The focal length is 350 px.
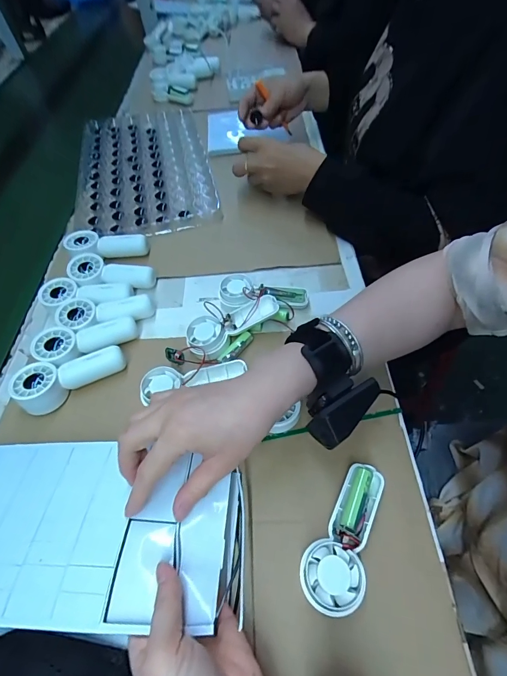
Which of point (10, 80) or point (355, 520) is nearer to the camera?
point (355, 520)

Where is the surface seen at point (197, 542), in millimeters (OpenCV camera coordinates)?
(-42, 152, 259)

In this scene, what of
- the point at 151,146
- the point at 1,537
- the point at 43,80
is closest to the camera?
the point at 1,537

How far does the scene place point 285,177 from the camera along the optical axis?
0.499 meters

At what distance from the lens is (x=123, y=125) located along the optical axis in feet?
2.381

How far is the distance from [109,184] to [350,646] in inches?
26.92

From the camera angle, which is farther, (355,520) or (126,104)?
(126,104)

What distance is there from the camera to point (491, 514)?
354 millimetres

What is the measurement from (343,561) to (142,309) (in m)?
0.333

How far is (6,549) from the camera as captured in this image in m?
0.266

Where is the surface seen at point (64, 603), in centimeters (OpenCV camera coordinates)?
(-12.7, 17.8, 23.4)

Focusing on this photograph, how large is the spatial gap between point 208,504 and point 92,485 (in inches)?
3.89

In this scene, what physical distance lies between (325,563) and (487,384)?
1.081 meters

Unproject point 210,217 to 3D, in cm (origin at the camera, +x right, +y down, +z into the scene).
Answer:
(-6.7, -18.6, 53.5)

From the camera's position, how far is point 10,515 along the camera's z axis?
11.18 inches

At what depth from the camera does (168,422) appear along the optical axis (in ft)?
0.795

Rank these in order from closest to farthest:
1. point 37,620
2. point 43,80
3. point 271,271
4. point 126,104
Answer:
point 37,620 < point 271,271 < point 126,104 < point 43,80

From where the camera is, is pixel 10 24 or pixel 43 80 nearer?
pixel 10 24

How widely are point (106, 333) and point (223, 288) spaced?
14.8 centimetres

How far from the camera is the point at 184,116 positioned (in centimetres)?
73.7

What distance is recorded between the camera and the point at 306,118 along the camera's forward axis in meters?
0.658

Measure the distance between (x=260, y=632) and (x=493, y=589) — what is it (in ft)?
0.712

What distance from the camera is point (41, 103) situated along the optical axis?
4.113 ft
